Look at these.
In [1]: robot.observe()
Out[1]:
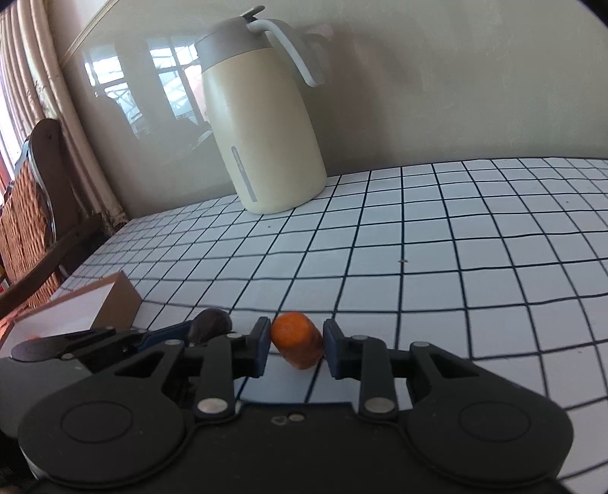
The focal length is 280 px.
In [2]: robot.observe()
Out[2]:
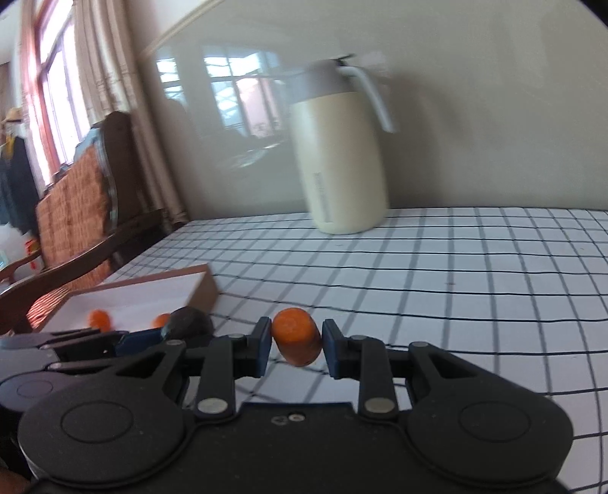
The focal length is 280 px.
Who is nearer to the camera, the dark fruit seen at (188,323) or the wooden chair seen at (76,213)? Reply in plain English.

The dark fruit is in front.

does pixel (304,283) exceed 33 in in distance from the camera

no

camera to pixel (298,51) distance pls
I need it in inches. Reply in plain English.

Its depth is about 17.5 in.

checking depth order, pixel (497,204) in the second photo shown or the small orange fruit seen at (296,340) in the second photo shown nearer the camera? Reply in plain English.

The small orange fruit seen at (296,340) in the second photo shown sits closer.

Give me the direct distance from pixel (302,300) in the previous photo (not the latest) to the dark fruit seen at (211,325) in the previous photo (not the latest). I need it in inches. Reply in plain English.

3.0 in or so.

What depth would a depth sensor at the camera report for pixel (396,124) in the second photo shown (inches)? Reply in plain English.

Roughly 17.4 in from the viewpoint.

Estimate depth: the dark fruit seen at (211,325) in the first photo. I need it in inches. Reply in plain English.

I'd say 7.3 in.

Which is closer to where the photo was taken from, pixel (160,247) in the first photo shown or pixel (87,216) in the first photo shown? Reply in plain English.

Pixel (160,247) in the first photo shown, by the look of it.

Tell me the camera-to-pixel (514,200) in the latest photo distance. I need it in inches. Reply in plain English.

Around 15.5 in.

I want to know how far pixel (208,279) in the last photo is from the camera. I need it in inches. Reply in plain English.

I'd estimate 13.8 in.

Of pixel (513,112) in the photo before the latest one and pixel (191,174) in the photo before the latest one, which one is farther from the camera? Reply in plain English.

My answer is pixel (191,174) in the photo before the latest one.

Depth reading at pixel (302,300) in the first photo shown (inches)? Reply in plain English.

Roughly 9.0 in from the viewpoint.

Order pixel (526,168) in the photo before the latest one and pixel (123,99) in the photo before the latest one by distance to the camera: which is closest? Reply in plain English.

Pixel (526,168) in the photo before the latest one is nearer the lens.

